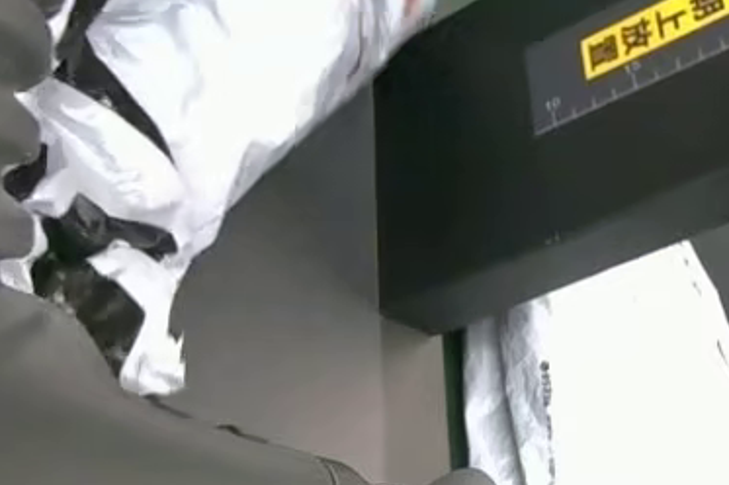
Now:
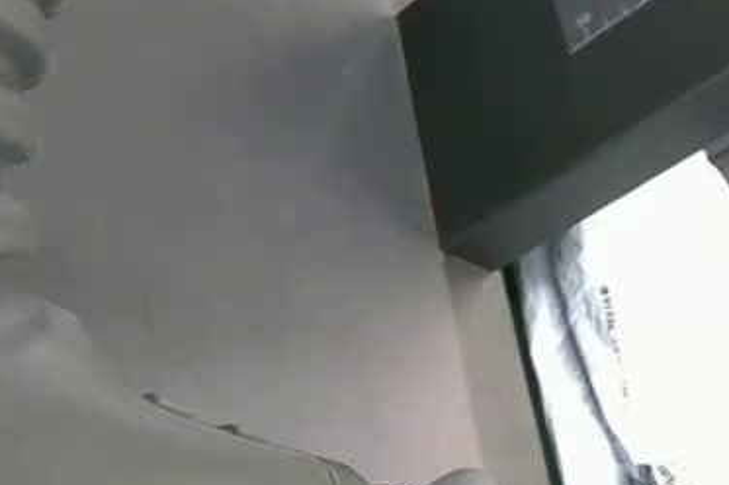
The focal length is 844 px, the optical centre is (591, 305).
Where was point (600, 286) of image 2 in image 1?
[541, 361]
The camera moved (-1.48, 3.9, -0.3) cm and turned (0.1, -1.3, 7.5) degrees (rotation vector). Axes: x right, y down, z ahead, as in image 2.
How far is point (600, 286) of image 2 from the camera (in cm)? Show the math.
Match in image 1: (541, 361)
Lens distortion: small
Corrected for the turn = (541, 361) rotated by (-0.1, 1.3, -7.5) degrees = (568, 367)
Shift in y = 367 - 286 = 81 px
Pixels from centre = 367 - 305 = 62 px
Depth = (focal length · move down - pixels from centre · move ahead) / shift = (844 · 3.9 - 62 · (-0.3)) / 81 = (3291.6 - (-18.6)) / 81 = 3310.2 / 81 = 40.9 cm
